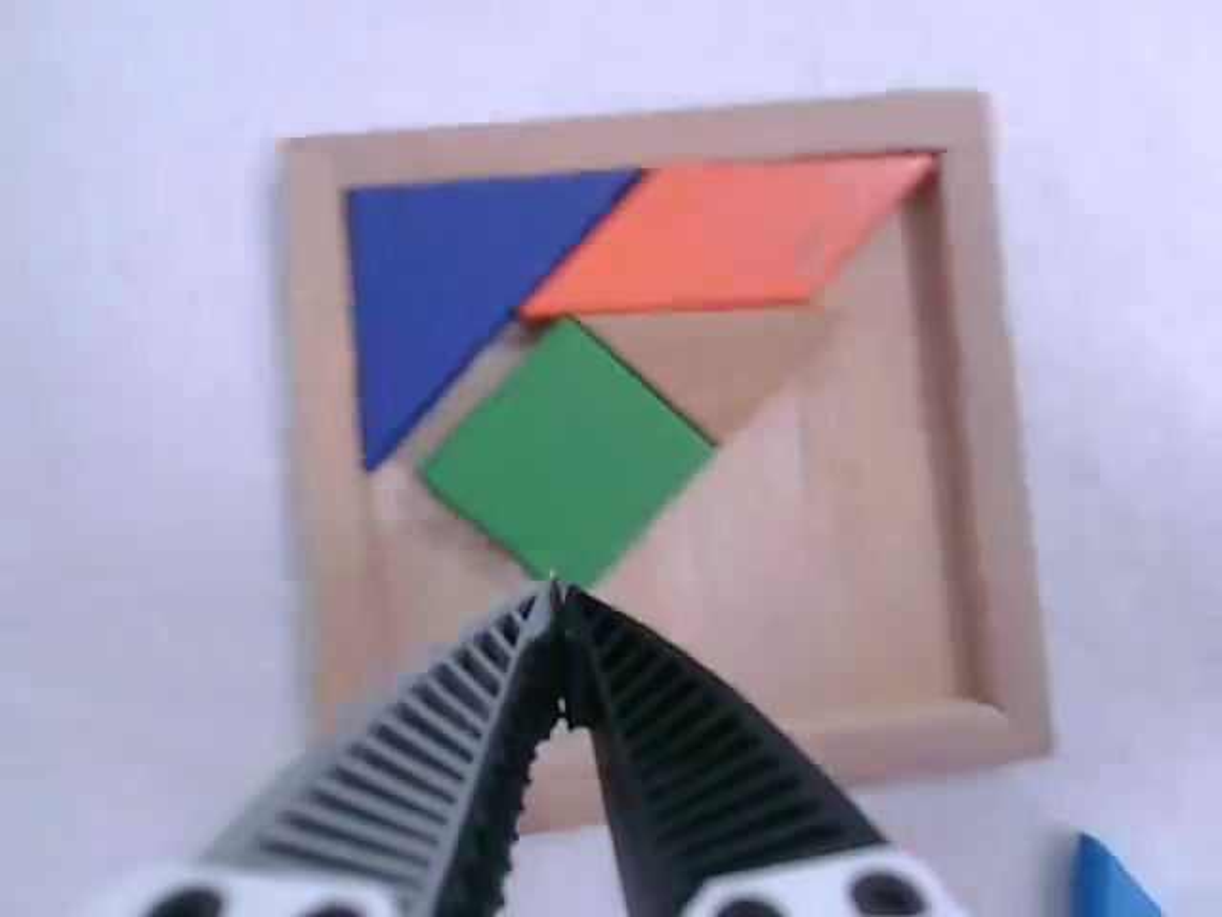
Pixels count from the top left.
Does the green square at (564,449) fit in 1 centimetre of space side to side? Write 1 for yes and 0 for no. 0
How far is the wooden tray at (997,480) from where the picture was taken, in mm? 140 millimetres
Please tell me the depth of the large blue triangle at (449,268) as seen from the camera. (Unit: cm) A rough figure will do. 14 centimetres
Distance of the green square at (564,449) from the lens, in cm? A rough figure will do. 14 centimetres
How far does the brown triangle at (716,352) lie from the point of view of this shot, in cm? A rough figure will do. 14 centimetres
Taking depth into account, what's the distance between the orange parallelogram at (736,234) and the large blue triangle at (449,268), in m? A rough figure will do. 0.05 metres
